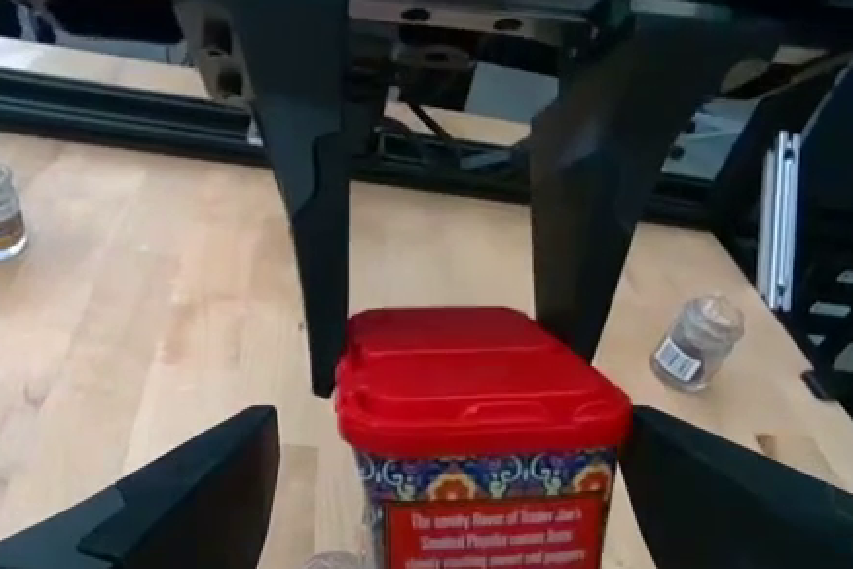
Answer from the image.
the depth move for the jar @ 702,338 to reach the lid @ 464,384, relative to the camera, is closer
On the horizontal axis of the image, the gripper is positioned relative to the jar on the left.
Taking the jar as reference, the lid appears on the left side in the photo.
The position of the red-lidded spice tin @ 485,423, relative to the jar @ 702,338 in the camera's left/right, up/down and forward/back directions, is 18.7 cm left, 1.0 cm down and 31.0 cm back.
